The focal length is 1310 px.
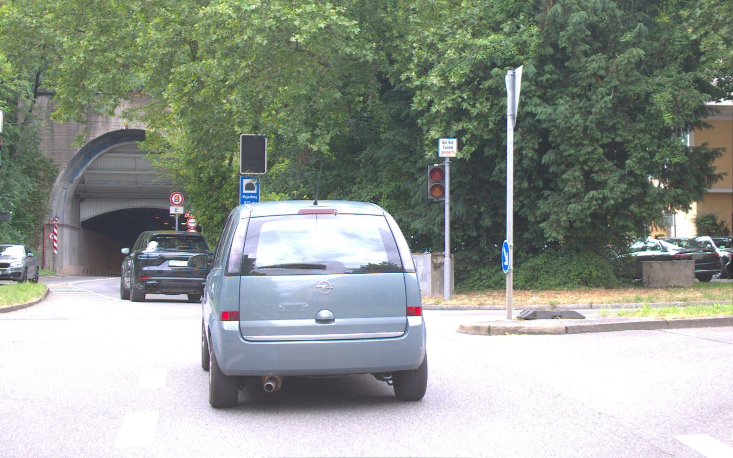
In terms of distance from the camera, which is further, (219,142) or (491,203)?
(219,142)

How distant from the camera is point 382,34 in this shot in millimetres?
30302

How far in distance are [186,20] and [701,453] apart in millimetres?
36244

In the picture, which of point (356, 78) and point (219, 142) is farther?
point (219, 142)

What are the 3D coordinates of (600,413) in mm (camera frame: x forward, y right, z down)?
(9850, 1779, 1416)

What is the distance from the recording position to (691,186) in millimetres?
29743

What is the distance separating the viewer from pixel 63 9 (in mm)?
44124

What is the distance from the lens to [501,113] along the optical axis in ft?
94.4

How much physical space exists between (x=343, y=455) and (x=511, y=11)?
22316 mm

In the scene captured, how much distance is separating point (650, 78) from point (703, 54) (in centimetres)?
121

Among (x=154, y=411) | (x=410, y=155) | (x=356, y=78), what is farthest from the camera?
(x=356, y=78)

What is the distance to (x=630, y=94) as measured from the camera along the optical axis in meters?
27.1

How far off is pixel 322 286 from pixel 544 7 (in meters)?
20.9

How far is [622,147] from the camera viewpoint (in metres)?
28.8

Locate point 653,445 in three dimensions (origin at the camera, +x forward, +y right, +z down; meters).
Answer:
(8.54, 1.89, 1.44)

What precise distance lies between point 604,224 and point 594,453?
21.4m

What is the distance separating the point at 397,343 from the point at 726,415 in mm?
2528

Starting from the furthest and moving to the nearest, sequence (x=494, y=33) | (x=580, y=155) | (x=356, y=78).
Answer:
(x=356, y=78) → (x=494, y=33) → (x=580, y=155)

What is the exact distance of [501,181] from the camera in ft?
97.5

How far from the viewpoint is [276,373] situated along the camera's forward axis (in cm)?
904

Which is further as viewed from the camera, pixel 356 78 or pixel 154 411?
pixel 356 78

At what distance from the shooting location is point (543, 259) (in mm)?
30987

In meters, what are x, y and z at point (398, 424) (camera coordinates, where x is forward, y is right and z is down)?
(9.32, 0.25, 1.42)
